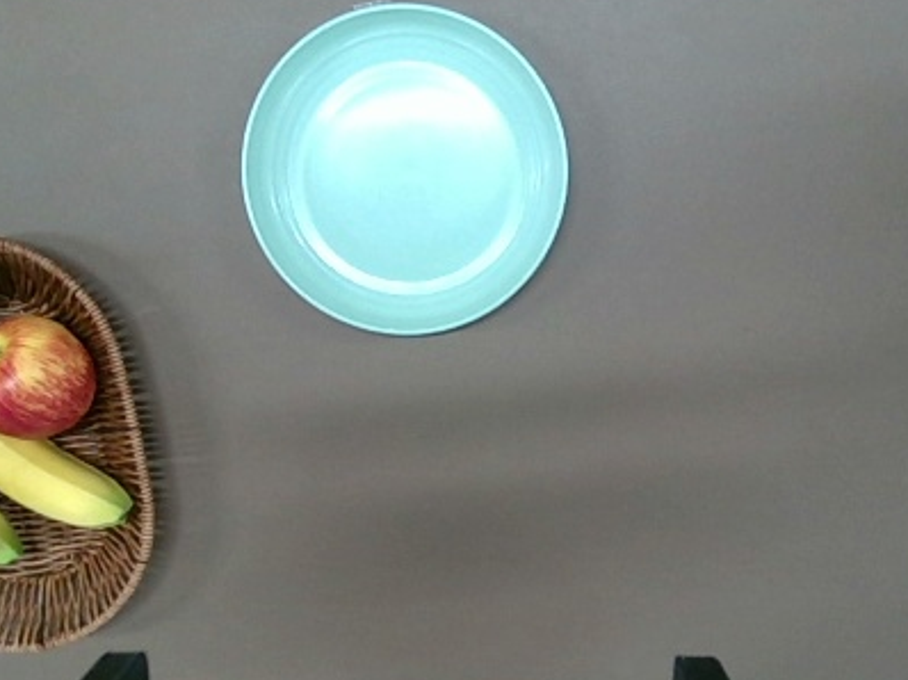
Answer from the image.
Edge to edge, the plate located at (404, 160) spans 20 centimetres.
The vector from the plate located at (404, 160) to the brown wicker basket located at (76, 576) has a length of 36 centimetres.
